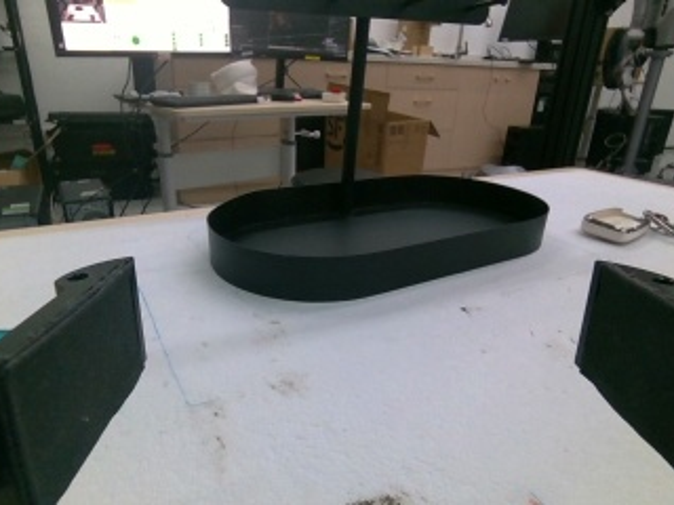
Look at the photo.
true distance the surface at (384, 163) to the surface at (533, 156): 1.4 meters
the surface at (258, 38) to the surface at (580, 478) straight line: 1.9 meters
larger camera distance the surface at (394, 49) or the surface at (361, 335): The surface at (394, 49)
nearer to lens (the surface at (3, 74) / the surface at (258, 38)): The surface at (258, 38)
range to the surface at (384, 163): 2.3 meters
